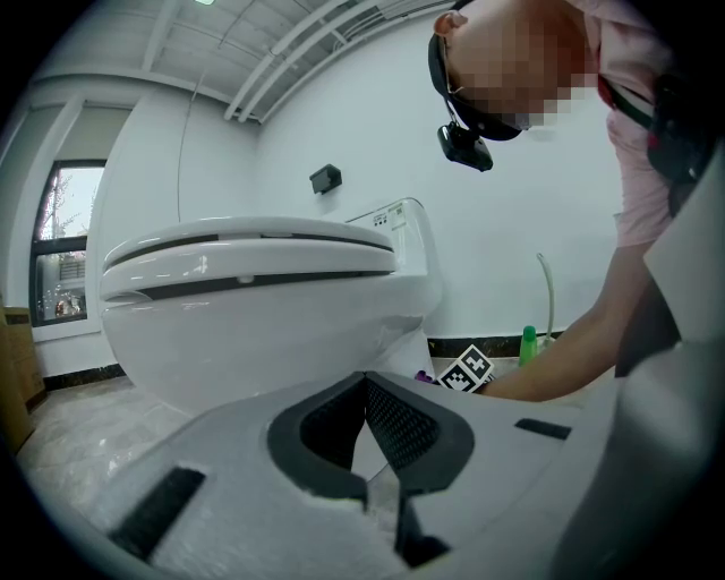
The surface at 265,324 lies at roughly 113 millimeters from the camera.
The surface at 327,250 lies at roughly 141 millimeters from the camera.
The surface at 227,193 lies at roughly 1294 millimeters from the camera.
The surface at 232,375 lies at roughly 99 millimeters from the camera.
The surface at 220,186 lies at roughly 1233 millimeters from the camera.
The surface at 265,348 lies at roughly 113 millimeters from the camera.
